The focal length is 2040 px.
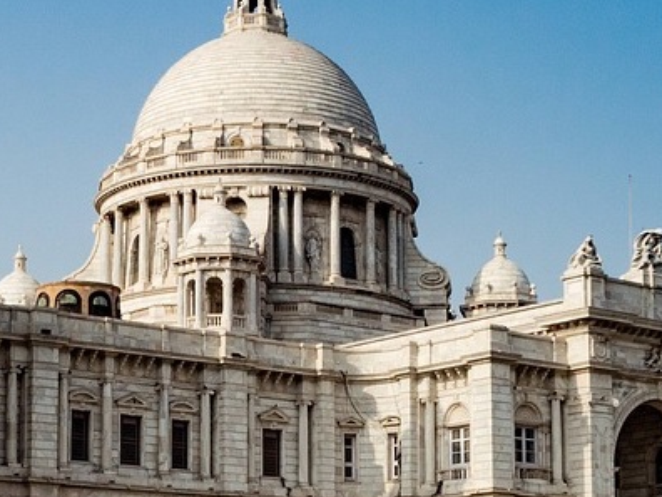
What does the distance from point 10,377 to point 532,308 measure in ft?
67.7

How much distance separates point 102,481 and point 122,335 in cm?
525

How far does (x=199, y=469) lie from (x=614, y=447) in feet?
50.0

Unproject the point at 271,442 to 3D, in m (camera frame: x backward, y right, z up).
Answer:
(-75.94, -2.21, -7.24)

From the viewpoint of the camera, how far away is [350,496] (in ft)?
251

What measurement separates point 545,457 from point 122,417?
15302 mm

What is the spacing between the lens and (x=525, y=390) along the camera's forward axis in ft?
241

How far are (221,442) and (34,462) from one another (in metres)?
8.30

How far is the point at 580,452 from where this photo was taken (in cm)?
7354

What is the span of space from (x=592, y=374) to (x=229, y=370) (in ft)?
43.0

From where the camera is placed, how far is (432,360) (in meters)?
75.2

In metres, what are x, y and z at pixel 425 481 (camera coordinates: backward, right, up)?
(-74.73, 3.45, -8.51)

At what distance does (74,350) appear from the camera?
70138 millimetres

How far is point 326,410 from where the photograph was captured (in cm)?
7692

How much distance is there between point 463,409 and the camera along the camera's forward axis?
241 feet

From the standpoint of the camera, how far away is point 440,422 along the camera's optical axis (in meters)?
74.9

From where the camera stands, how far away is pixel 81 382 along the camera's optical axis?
7044 cm

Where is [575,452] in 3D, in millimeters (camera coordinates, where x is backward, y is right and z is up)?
(-73785, 8816, -7354)
